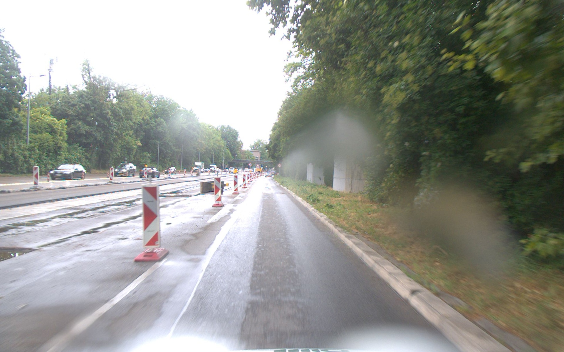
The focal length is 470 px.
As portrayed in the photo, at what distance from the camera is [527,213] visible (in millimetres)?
7993

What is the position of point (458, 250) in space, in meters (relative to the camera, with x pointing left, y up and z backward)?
(-2.82, -1.22, -7.80)

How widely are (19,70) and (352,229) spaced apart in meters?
43.2

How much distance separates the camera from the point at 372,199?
2379cm

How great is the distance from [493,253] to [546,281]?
1.17 m

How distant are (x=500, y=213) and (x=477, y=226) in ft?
2.38

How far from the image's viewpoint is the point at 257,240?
10633 mm

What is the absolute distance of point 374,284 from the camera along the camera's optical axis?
21.7ft

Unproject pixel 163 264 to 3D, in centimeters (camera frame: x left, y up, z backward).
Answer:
(202, -143, -777)

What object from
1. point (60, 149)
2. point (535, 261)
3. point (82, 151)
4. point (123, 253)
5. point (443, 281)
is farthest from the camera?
point (82, 151)

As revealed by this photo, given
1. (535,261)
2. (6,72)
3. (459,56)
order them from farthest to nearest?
1. (6,72)
2. (535,261)
3. (459,56)

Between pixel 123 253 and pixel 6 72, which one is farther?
pixel 6 72

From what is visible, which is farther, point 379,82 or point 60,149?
point 60,149

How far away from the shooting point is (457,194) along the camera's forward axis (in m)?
8.40

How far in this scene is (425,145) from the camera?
29.8ft

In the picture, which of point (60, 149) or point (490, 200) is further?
point (60, 149)

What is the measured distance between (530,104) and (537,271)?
2.31m

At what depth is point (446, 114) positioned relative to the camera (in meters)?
8.27

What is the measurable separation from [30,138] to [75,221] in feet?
134

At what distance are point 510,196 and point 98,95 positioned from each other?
6318 centimetres

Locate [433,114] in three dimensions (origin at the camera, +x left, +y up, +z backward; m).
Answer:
(-2.94, 1.13, -9.50)

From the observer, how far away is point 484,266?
687cm

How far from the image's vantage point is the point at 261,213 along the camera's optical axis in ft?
57.2
